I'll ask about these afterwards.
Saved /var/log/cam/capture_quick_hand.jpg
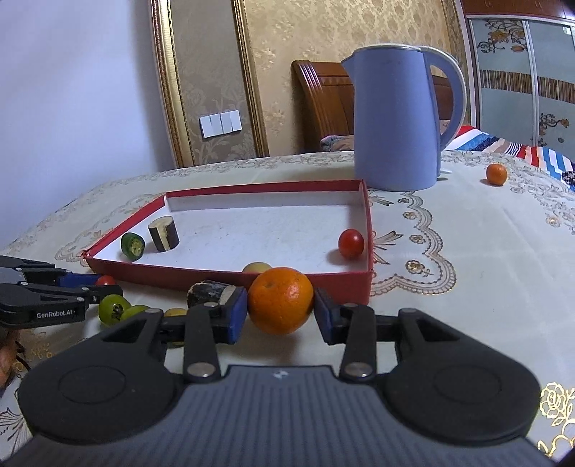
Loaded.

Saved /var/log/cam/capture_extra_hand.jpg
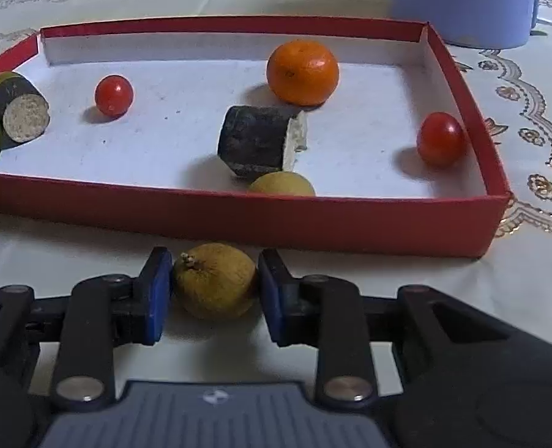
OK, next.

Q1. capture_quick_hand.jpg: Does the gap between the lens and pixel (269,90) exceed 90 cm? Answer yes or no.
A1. Yes.

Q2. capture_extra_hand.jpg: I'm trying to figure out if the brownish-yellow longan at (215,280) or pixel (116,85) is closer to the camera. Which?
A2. The brownish-yellow longan at (215,280) sits closer.

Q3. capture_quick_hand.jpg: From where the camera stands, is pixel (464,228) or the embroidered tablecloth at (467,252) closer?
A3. The embroidered tablecloth at (467,252) is the nearer one.

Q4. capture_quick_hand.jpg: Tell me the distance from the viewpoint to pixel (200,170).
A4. Its depth is about 71 cm.

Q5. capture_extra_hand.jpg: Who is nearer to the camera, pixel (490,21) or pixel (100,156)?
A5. Pixel (100,156) is nearer.

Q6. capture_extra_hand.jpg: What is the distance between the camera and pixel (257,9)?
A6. It's 44 cm away.

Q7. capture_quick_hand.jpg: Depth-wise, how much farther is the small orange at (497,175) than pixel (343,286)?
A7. Around 16 cm, I think.

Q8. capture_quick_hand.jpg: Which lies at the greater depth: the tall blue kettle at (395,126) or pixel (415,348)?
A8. The tall blue kettle at (395,126) is more distant.

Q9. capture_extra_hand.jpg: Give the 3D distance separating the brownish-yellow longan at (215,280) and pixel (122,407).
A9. Roughly 8 cm.

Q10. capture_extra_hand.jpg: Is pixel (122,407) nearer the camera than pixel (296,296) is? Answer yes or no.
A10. Yes.

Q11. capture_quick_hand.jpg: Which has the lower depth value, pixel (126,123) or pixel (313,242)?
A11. Pixel (313,242), by the look of it.

